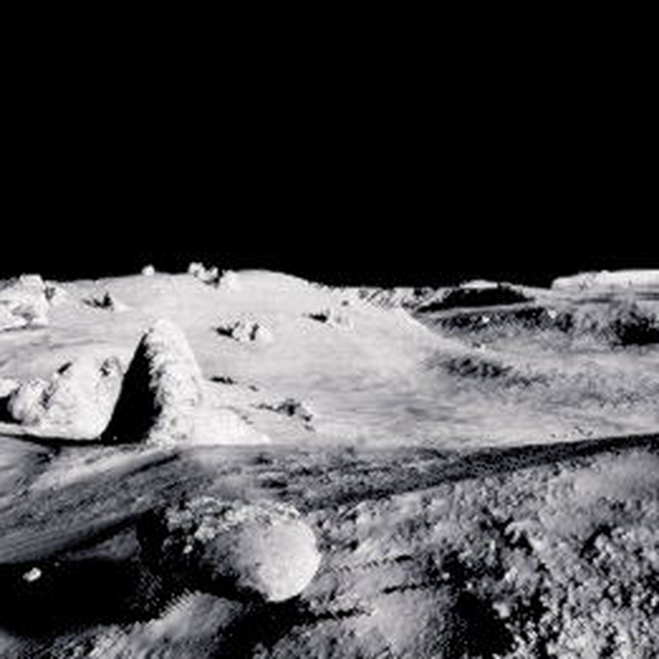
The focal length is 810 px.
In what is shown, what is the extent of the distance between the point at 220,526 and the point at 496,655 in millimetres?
1477

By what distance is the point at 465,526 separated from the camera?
4.90m

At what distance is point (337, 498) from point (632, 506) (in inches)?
79.2

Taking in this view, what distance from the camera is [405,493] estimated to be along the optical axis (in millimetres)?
5457

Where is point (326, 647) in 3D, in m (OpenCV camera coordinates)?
(0.01, 1.40, 3.87)

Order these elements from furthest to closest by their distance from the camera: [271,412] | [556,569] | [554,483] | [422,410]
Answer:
1. [422,410]
2. [271,412]
3. [554,483]
4. [556,569]

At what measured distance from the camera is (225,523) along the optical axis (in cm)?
433

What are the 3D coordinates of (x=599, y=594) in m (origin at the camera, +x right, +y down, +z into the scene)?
(1.32, 1.26, 4.06)

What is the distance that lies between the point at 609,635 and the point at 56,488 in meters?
5.47

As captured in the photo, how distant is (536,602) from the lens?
4.04 meters

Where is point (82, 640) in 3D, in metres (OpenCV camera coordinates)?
(-1.19, 1.49, 4.33)

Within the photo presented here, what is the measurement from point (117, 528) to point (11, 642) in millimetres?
1439

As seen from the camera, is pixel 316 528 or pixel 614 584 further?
pixel 316 528

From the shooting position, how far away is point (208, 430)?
12370 mm

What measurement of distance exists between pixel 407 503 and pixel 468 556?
792mm

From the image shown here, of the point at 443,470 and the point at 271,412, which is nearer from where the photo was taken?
the point at 443,470

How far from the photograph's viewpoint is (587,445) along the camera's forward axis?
24.4ft

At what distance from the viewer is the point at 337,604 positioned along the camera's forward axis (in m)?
4.16

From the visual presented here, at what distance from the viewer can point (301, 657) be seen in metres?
3.85

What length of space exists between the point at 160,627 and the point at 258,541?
27.5 inches

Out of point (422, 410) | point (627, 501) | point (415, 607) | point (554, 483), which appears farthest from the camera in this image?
point (422, 410)

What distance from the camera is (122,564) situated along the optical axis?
16.1 ft

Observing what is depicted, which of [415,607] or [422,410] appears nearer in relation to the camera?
[415,607]
